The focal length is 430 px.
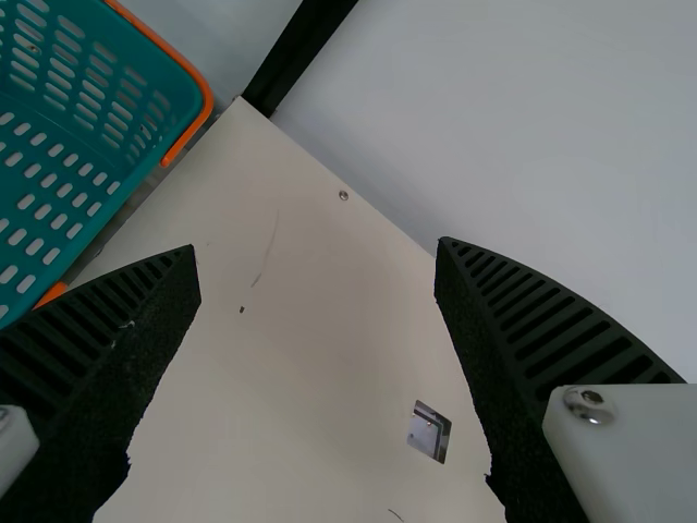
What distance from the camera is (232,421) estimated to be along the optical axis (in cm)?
37.0

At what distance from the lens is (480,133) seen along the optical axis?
0.498 meters

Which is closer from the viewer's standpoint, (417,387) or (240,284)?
(240,284)

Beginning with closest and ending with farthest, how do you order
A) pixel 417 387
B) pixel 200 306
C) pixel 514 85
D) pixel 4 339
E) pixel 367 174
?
pixel 4 339, pixel 200 306, pixel 514 85, pixel 417 387, pixel 367 174

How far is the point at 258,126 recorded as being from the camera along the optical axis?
0.502 meters

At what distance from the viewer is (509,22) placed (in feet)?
1.327

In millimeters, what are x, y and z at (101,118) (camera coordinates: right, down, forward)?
(-276, -152, 470)

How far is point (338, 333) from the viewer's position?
1.530ft

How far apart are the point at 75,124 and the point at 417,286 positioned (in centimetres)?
45.5

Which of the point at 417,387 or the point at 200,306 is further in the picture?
the point at 417,387

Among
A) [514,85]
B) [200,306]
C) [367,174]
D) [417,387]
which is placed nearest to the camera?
[200,306]

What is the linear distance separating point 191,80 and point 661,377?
433 mm

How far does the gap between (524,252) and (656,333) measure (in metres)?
0.251

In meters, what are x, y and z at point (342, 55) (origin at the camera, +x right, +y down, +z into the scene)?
(-0.007, -0.225, 0.478)

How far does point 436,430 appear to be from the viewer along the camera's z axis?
502 mm

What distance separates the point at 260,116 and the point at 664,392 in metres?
0.504

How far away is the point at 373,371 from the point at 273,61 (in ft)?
1.184

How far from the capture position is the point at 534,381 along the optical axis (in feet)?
0.258

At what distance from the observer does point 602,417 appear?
66mm

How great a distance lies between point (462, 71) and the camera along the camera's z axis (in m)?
0.452

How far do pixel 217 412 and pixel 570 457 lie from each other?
1.152 feet

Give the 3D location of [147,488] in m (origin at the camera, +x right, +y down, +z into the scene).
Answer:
(-0.152, 0.176, 0.316)

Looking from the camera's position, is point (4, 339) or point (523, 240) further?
point (523, 240)
